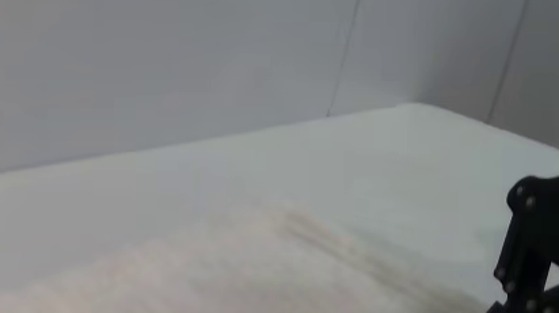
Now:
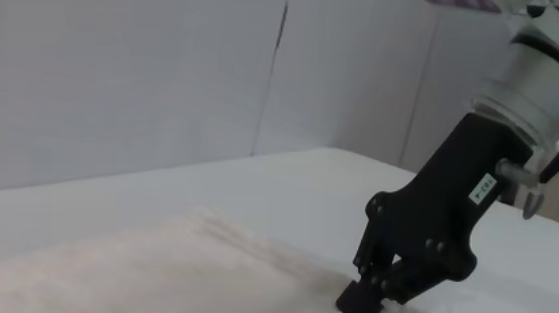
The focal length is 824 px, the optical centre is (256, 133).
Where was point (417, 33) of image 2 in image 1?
out of view
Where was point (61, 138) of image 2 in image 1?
[103, 102]
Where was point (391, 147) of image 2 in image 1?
[483, 100]
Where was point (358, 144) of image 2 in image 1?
[448, 98]
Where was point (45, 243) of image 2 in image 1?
[84, 241]
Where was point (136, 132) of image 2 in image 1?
[194, 91]
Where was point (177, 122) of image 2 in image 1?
[242, 79]
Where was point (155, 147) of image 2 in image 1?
[217, 109]
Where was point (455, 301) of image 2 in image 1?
out of view
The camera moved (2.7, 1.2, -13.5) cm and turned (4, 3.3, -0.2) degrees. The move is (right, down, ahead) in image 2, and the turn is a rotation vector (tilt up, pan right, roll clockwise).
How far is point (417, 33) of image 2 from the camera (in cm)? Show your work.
In image 1: out of view, so can't triangulate
Depth ~ 107.8 cm
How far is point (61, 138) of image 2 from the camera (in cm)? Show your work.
In image 1: (103, 102)
Lens distortion: small
Without the rotation = (103, 102) rotated by (-4, -3.3, 0.2) degrees = (53, 159)
Shift in y = 159 - 138 = 21 px
Pixels from centre = 159 - 133 = 26 px
Depth = (focal length * move down - pixels from centre * move ahead) / shift = (824 * 1.2 - 26 * (-13.5)) / 21 = (988.8 - (-351)) / 21 = 1339.8 / 21 = 63.8 cm
